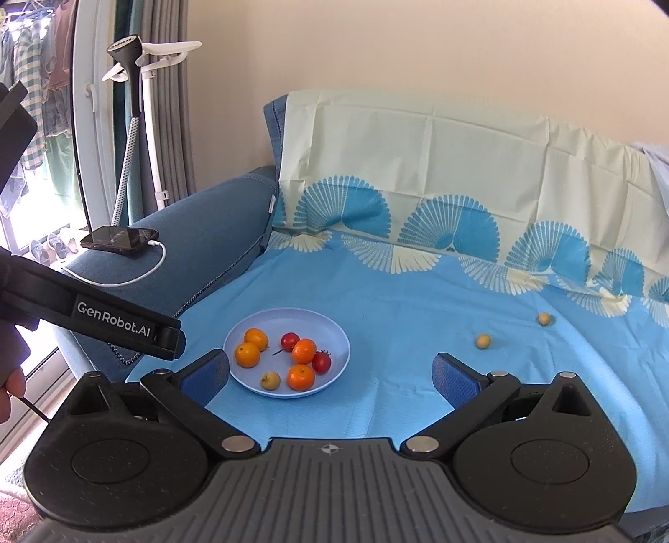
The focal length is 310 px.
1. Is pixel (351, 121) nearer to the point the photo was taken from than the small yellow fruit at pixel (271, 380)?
no
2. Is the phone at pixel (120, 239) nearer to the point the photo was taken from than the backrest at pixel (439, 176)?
yes
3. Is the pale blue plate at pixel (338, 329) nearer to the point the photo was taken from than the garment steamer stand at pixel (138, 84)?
yes
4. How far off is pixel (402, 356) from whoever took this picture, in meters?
0.484 m from the camera.
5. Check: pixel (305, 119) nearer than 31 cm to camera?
no
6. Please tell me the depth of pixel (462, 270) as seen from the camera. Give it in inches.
Close to 27.4 in.
